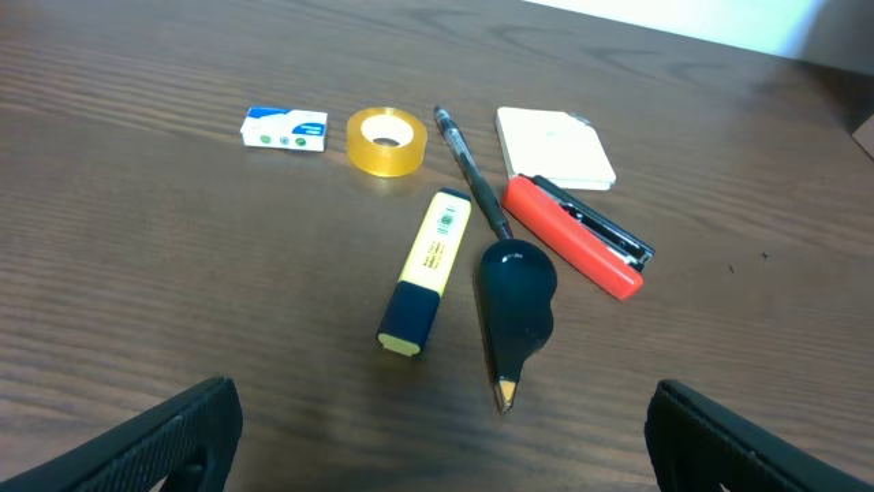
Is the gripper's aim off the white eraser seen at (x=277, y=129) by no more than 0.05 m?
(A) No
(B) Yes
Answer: A
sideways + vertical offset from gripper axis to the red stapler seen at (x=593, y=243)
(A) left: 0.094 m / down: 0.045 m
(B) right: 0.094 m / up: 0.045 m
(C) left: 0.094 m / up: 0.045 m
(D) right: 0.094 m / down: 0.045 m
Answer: D
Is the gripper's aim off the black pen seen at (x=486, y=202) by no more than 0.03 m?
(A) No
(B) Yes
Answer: A
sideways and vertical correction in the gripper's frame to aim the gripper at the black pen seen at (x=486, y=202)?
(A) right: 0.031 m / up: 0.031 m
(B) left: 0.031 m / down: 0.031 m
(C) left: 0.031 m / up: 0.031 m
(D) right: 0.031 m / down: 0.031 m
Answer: D
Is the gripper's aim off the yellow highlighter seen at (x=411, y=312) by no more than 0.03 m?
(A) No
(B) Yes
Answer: A
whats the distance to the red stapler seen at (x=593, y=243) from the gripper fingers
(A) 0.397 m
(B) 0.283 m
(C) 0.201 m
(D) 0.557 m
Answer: C
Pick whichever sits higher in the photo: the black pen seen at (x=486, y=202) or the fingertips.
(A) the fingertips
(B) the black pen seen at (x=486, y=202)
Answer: B
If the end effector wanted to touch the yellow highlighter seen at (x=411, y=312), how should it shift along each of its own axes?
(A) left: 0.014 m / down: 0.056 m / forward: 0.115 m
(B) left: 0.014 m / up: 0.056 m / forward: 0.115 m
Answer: A
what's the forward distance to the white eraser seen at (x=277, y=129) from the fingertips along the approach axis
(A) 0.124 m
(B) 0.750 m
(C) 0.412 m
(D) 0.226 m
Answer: D
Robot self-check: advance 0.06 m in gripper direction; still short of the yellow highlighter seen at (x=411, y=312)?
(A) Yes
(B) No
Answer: A
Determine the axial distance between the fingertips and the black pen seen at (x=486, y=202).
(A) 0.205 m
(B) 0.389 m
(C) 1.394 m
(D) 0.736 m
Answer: A
